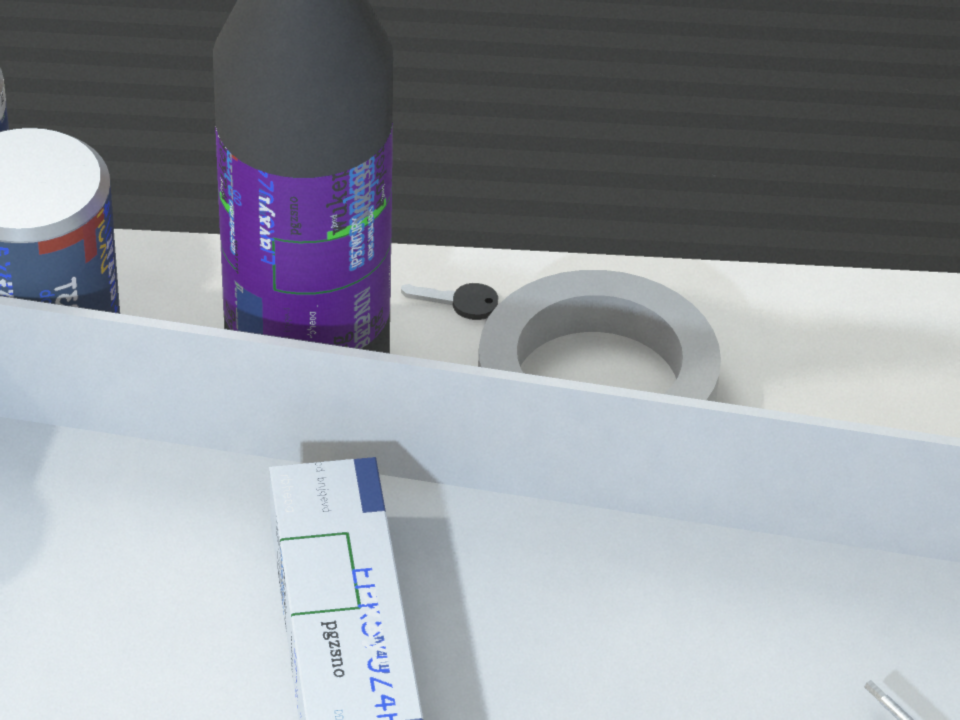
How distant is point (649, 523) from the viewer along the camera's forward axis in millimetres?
1352

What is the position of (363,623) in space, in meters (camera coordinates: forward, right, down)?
(1.255, -0.048, 0.108)

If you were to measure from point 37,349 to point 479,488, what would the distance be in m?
0.205

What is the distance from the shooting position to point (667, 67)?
292.4 cm

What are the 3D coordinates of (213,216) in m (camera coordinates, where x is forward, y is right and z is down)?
(2.757, -0.240, -0.129)

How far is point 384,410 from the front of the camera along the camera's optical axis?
1.338 m

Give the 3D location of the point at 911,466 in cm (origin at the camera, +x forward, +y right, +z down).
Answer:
(130.4, 18.4, 4.5)

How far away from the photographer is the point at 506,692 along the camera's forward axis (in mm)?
1282

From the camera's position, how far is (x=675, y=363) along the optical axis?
1.417 m

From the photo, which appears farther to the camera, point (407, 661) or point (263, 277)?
point (263, 277)

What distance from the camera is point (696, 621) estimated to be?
4.306 ft

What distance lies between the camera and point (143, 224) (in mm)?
2747

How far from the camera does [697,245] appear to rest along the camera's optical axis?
274.8cm

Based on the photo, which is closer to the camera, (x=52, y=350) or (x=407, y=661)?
(x=407, y=661)

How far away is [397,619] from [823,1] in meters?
1.843

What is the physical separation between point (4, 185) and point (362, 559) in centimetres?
23.2

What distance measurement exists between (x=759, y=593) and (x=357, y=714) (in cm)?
20.3

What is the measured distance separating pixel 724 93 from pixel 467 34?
257 millimetres

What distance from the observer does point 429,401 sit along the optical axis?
52.33 inches

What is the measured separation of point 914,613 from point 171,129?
1.625 meters
